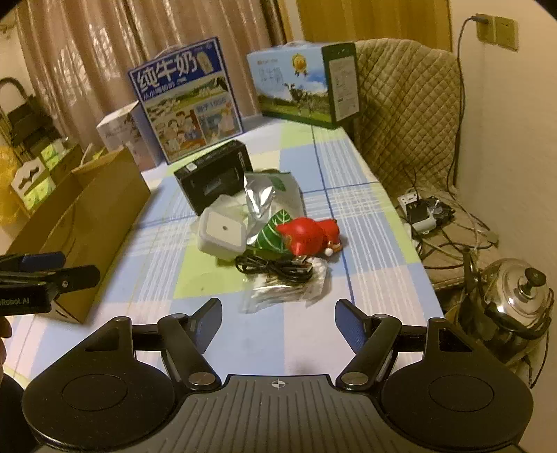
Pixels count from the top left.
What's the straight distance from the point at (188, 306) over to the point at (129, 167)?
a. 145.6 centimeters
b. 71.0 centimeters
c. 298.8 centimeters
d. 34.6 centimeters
d. 34.6 centimeters
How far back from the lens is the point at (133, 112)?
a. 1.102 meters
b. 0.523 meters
b. 0.523 meters
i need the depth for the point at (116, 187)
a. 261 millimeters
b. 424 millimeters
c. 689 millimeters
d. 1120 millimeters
b. 424 millimeters
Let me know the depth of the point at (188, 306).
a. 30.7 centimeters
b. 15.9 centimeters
a. 30.7 centimeters
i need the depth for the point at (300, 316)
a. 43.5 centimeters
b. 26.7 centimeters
b. 26.7 centimeters
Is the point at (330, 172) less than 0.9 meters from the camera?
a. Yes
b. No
a. Yes
